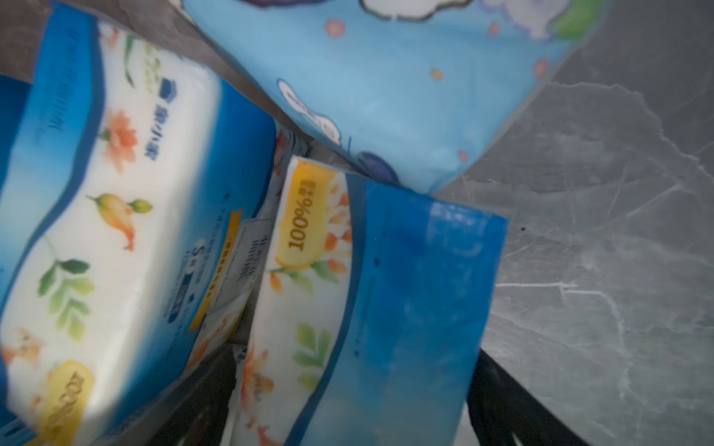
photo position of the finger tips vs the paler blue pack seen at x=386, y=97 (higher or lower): lower
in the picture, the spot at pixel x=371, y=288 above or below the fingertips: above
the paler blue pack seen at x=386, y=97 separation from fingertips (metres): 0.09
